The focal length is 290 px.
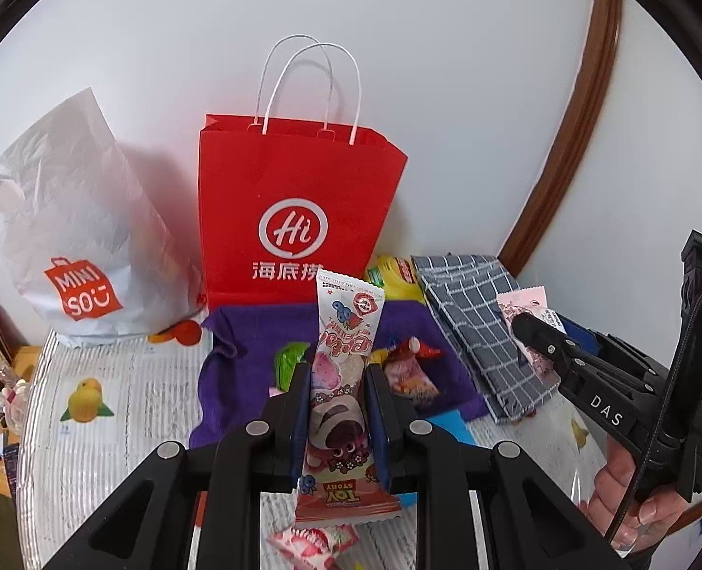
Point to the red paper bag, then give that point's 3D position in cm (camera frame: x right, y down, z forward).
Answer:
(295, 214), at (-6.5, -8.3, 33.4)

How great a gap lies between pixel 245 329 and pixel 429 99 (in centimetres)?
44.3

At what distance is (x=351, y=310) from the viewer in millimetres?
139

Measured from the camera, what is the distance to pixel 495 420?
0.362 m

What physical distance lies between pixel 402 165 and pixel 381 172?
0.087 ft

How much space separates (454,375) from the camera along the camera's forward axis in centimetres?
38.3

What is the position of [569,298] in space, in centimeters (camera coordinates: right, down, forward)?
(51.7, 2.5, 55.1)

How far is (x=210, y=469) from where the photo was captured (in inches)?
2.46

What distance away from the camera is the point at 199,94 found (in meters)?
0.275

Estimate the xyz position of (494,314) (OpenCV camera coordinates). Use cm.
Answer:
(28.5, 5.5, 53.1)

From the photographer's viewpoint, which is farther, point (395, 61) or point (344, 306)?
point (395, 61)

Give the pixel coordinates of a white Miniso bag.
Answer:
[80, 233]

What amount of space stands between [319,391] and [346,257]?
0.302 meters

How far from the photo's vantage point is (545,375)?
0.496 ft

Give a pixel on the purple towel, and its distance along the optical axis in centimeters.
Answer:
(242, 343), 37.4 centimeters

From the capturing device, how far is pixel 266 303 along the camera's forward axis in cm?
40.8

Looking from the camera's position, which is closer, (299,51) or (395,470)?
(395,470)

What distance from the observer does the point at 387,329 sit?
45.8 centimetres

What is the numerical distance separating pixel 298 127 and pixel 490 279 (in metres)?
0.465

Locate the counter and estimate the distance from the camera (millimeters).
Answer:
(104,415), 229 millimeters

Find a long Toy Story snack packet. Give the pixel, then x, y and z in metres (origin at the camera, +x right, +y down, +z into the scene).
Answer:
(342,386), at (-0.003, 0.040, 0.110)

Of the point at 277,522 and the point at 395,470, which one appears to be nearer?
the point at 395,470
